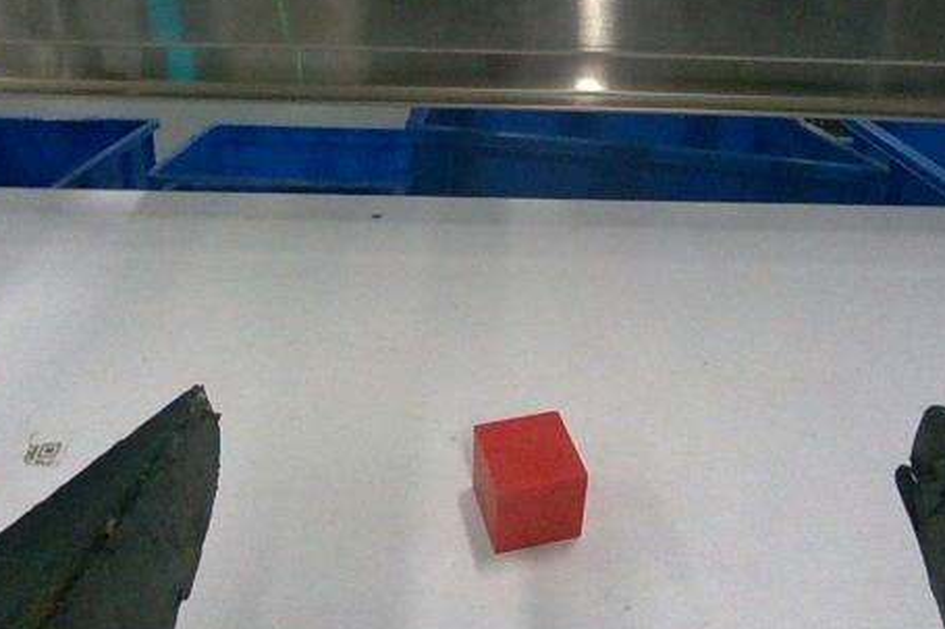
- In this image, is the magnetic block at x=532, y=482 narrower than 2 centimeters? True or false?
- False.
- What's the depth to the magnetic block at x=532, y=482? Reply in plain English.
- Roughly 30.0 centimeters.
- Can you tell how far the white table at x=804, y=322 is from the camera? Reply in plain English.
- Estimated at 44.5 centimeters.
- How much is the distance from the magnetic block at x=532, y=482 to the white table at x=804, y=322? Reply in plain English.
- Roughly 21.6 centimeters in a straight line.
